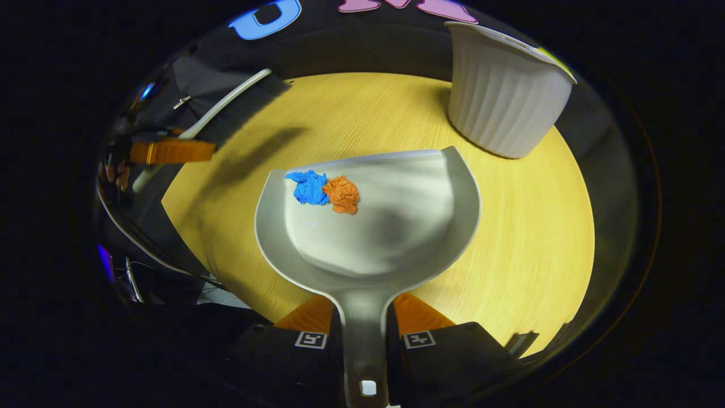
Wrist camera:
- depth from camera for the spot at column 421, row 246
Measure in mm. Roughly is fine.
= 142
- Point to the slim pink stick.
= Not in this picture.
